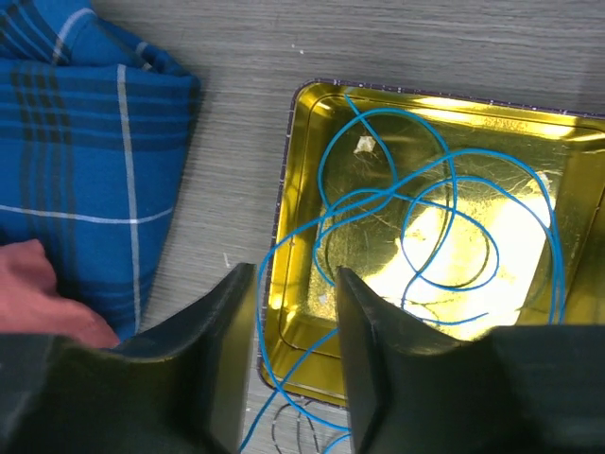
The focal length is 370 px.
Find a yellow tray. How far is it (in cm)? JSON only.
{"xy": [560, 142], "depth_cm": 20.1}
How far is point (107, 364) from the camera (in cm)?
4.1
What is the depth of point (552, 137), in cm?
20.0
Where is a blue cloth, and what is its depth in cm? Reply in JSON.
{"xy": [99, 106], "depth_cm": 20.5}
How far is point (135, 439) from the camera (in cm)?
4.8
